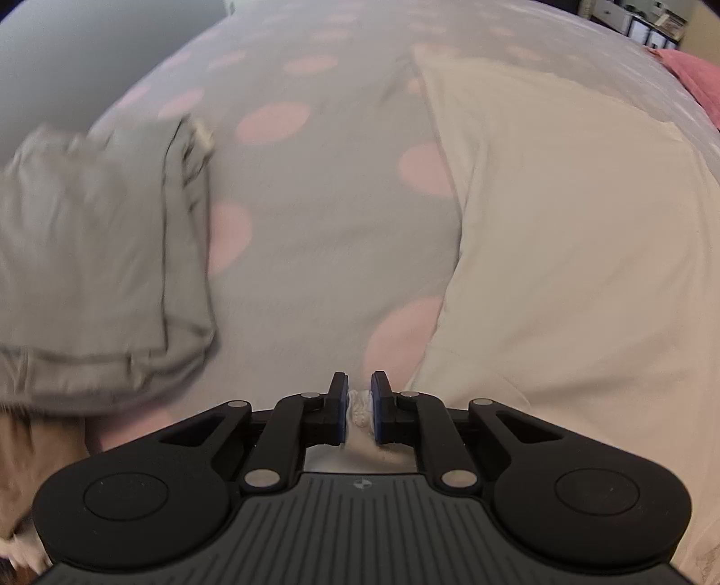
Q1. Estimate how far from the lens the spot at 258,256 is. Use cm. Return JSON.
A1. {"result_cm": 20.8}

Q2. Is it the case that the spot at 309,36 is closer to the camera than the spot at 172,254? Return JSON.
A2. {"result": false}

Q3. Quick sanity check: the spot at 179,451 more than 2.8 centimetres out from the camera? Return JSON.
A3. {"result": true}

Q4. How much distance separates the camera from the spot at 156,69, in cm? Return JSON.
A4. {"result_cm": 44.2}

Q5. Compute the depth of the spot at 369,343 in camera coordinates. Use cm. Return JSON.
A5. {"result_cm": 18.0}

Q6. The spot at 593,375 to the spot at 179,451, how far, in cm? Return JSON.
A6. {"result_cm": 20.0}

